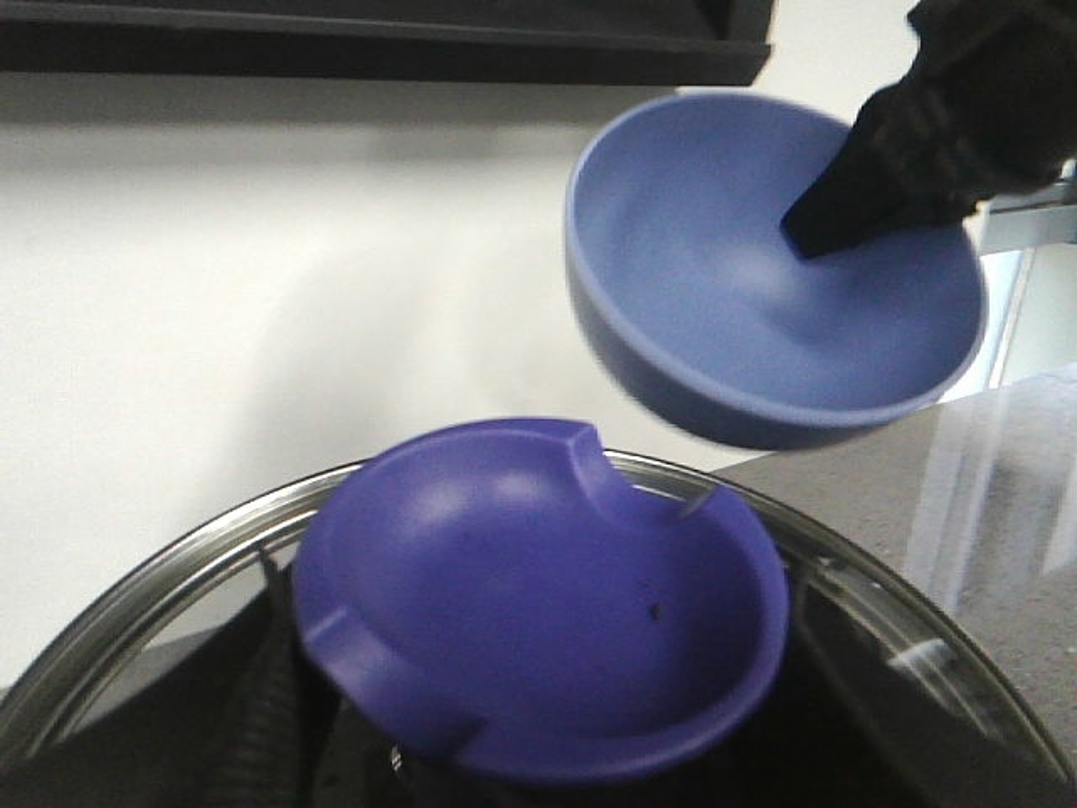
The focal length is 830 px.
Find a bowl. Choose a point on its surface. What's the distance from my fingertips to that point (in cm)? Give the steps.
Where the fingertips would meet: pixel (536, 606), depth ≈ 11.6 cm
Bowl: pixel (758, 345), depth ≈ 31.9 cm
Ahead = object depth - fingertip depth = 31.9 - 11.6 = 20.3 cm
Right of the fingertips ≈ 8.4 cm
Down from the fingertips ≈ -4.2 cm
Distance = √(ahead² + right² + down²) = √(20.3² + 8.4² + (-4.2)²) = 22.4 cm
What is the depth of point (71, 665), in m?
0.154
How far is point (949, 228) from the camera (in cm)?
30.2
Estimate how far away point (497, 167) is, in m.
0.493
